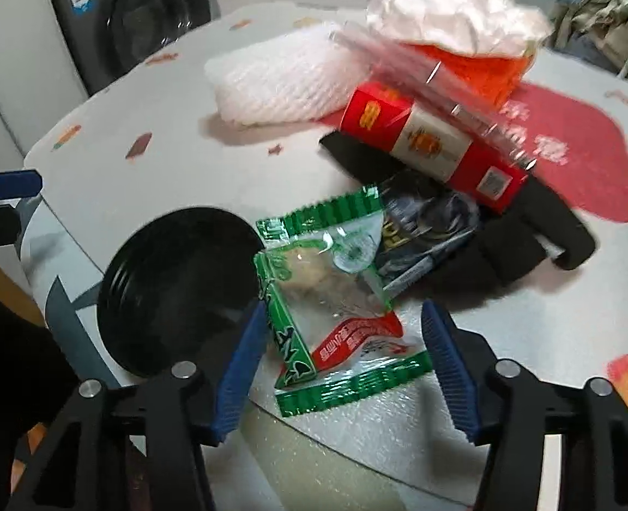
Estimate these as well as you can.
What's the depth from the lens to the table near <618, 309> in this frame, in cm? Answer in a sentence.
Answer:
The scene depth at the table near <618, 309> is 12.0 cm.
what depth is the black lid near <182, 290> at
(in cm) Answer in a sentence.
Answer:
From the look of it, the black lid near <182, 290> is 16.4 cm from the camera.
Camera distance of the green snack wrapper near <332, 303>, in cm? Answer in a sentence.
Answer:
From the look of it, the green snack wrapper near <332, 303> is 12.3 cm from the camera.
